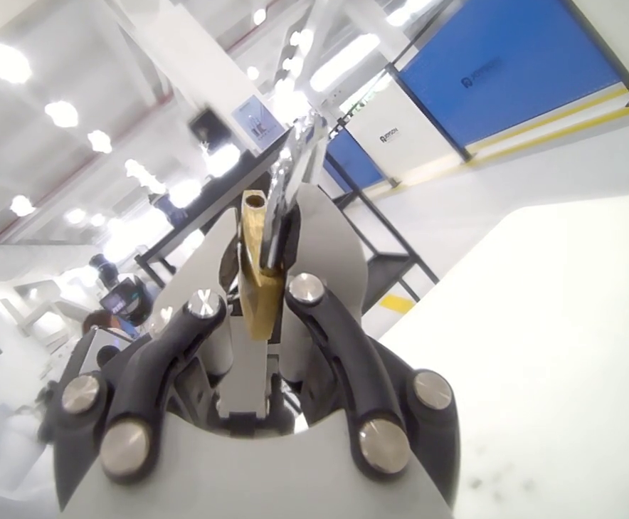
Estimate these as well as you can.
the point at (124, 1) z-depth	191 centimeters
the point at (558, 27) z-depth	195 centimeters
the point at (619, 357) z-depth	34 centimeters
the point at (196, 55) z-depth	221 centimeters
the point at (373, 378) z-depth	8 centimeters
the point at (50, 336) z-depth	456 centimeters
